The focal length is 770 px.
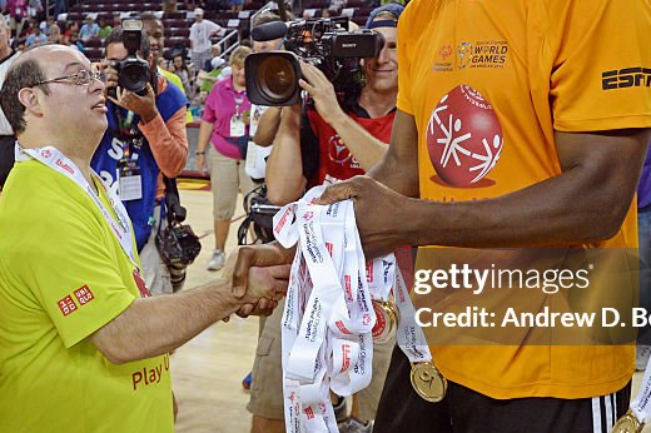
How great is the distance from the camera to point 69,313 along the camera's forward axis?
1514mm

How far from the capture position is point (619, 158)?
129 cm

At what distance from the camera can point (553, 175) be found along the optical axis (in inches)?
53.8

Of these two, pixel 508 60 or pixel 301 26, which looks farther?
pixel 301 26

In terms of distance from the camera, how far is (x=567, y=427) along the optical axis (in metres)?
1.43

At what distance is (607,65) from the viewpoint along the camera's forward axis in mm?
1286

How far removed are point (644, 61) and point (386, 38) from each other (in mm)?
1583

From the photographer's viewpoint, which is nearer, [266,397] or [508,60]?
[508,60]

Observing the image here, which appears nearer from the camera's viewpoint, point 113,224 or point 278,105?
point 113,224

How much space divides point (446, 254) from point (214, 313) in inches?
19.3

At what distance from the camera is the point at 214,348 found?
4243 millimetres

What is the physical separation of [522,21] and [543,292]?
1.60 ft

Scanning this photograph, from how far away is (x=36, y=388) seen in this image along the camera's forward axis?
1.57 m

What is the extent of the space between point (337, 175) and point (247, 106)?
2.72m

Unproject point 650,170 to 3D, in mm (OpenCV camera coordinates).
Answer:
(1564, -229, 3845)

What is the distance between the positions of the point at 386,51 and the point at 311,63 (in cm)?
37

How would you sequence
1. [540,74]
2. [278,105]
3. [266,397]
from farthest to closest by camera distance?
[266,397] > [278,105] > [540,74]

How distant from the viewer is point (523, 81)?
1372 mm

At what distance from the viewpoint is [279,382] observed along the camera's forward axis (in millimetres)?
2544

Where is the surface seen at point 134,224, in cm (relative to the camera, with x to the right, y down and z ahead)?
(-86, 3, 343)

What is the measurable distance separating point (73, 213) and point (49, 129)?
33 centimetres

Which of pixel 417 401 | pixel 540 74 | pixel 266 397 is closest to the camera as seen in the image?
pixel 540 74

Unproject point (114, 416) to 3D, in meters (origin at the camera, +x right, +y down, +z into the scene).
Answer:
(-0.44, 0.41, 1.60)
